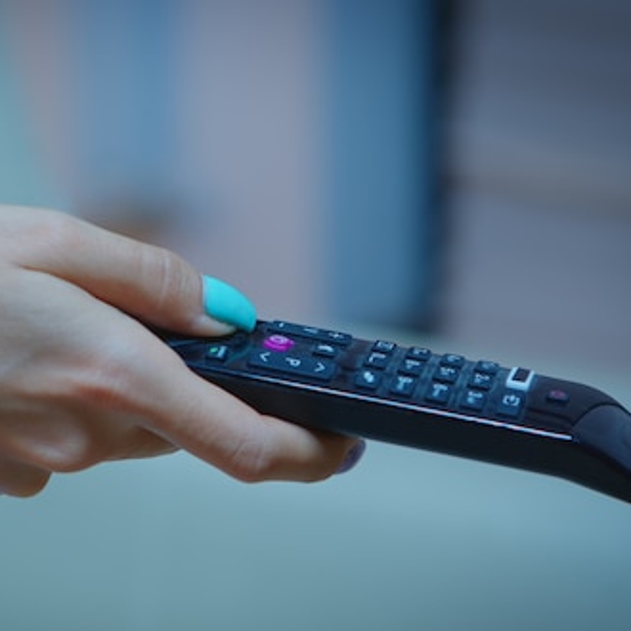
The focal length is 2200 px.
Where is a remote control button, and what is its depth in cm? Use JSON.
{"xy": [293, 364], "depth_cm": 59.3}
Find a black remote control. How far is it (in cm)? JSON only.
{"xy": [438, 406], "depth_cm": 57.1}
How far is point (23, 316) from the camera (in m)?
0.589
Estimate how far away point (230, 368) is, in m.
0.596
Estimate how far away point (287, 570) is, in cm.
75.6
